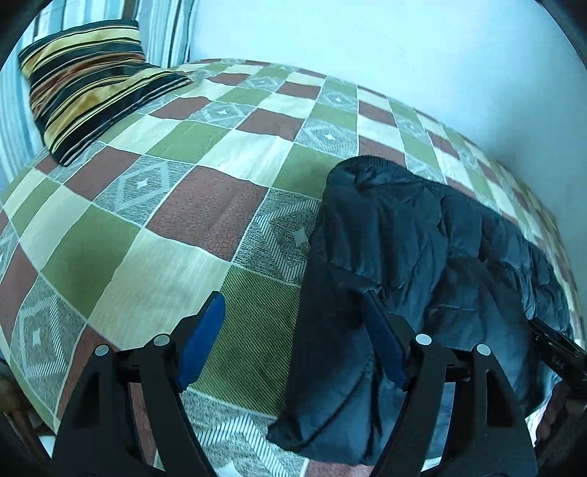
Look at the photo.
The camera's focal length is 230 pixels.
Prompt: Compare the depth of pixel (x=139, y=124) and pixel (x=166, y=285). Which is farther?
[A] pixel (x=166, y=285) [B] pixel (x=139, y=124)
Response: B

Prompt: Kindly provide the distance between pixel (x=323, y=396) and pixel (x=257, y=158).
[A] 16.6 cm [B] 26.7 cm [C] 69.3 cm [D] 43.0 cm
Response: B

Prompt: How far does the camera sit from pixel (x=212, y=226)?
[A] 122.0 cm [B] 36.8 cm [C] 20.2 cm [D] 67.0 cm
Response: C

Prompt: What's the length of the vector from pixel (x=166, y=285) to pixel (x=449, y=134)?
[A] 55.3 cm [B] 79.9 cm
Response: B

